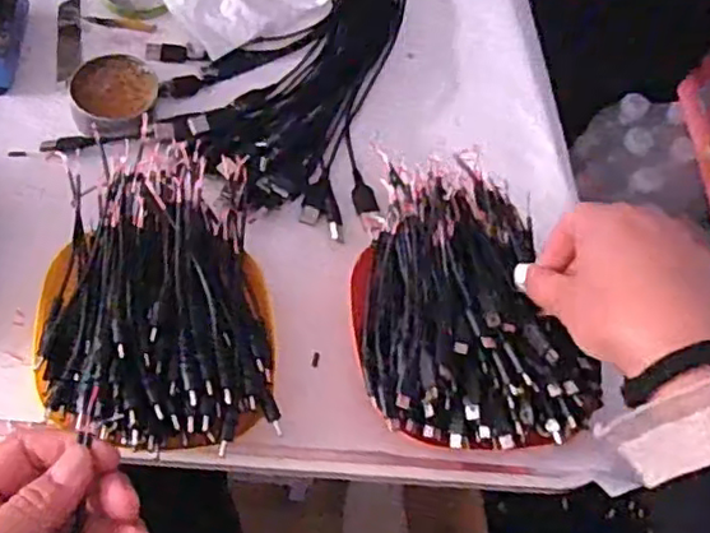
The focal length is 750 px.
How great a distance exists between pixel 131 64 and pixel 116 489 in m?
0.35

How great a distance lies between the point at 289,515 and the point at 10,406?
54.2 centimetres

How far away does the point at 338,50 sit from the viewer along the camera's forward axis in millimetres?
598

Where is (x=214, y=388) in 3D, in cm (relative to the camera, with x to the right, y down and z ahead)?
(-7.5, 6.5, 39.8)

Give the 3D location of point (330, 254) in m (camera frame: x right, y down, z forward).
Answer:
(-0.018, -0.009, 0.513)

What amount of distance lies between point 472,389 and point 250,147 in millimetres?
218

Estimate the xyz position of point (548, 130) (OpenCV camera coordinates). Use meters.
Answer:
(0.143, -0.105, 0.614)

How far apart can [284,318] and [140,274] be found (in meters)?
0.10

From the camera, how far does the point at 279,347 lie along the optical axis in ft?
1.52

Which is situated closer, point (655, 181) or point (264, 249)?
point (264, 249)

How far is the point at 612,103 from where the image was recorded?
107.9 centimetres

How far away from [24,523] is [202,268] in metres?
0.19

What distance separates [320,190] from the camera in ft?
1.72

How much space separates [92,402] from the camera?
1.224ft

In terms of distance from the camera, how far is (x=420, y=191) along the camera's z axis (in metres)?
0.48

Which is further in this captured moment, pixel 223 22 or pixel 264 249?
pixel 223 22

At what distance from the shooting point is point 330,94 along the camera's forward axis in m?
0.57

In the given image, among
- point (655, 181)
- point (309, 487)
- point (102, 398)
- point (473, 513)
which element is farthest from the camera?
point (655, 181)

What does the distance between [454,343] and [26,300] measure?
0.843 feet

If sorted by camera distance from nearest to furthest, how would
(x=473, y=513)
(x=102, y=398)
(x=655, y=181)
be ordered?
(x=102, y=398) → (x=473, y=513) → (x=655, y=181)

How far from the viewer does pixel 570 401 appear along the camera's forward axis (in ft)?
1.46

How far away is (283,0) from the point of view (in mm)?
606

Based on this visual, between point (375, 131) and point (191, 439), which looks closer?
point (191, 439)
